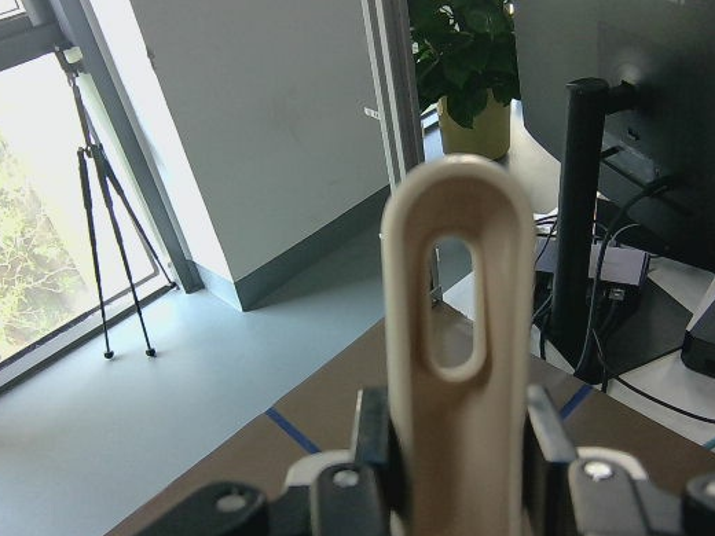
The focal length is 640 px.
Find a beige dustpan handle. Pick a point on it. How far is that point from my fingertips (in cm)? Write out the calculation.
Where the fingertips would meet: pixel (455, 416), depth ≈ 15.9 cm
Beige dustpan handle: pixel (458, 417), depth ≈ 14.4 cm
Ahead = object depth − fingertip depth = 14.4 − 15.9 = -1.5 cm
Right of the fingertips ≈ 0.0 cm
Down from the fingertips ≈ -0.3 cm
Distance = √(ahead² + right² + down²) = √((-1.5)² + 0.0² + (-0.3)²) = 1.5 cm
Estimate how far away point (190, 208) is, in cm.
188.8
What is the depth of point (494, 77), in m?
2.219
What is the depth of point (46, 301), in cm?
194.4
